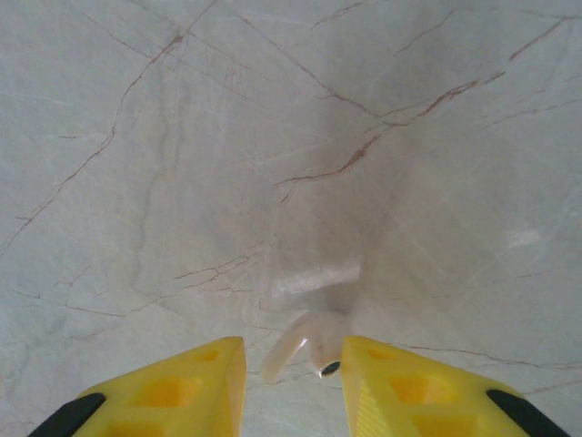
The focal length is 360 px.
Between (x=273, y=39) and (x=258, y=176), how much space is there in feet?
0.112

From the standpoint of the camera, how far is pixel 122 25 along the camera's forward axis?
3.65 inches

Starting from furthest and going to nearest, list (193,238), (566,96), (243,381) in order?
(193,238) → (243,381) → (566,96)

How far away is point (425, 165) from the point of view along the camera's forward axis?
0.084 metres

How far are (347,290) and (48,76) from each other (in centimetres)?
11.0

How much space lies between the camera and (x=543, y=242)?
0.082 m

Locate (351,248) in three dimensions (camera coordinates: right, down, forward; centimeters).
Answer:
(1.8, 0.8, 9.8)

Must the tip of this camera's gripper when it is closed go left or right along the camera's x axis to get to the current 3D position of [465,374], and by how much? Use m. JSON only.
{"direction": "right", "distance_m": 0.033}

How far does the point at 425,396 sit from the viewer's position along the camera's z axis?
0.072 metres

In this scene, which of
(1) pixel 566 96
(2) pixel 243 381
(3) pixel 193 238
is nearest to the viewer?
(1) pixel 566 96

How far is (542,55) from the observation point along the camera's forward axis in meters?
0.069

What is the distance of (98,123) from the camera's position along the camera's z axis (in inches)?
4.23

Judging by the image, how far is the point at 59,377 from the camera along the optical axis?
0.579ft

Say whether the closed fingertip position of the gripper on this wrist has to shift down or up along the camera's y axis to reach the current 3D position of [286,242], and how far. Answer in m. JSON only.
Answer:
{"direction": "up", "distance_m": 0.028}

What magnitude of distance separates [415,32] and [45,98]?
10.8cm

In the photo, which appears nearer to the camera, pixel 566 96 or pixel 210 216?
pixel 566 96

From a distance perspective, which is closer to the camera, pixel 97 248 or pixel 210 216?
pixel 210 216

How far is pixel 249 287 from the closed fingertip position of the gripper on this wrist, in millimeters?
29

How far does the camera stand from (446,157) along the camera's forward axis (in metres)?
0.082

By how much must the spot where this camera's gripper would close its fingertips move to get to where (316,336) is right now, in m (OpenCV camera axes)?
(0.008, 0.001, 0.019)

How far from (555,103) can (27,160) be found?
15.3cm

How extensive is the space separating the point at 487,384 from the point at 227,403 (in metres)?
0.050

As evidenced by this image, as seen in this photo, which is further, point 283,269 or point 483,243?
point 283,269

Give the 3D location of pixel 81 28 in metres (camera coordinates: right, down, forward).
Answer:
(-0.056, -0.052, 0.097)

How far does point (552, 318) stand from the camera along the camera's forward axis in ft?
0.291

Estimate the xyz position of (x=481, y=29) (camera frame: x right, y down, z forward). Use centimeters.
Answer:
(3.9, -3.8, 7.0)
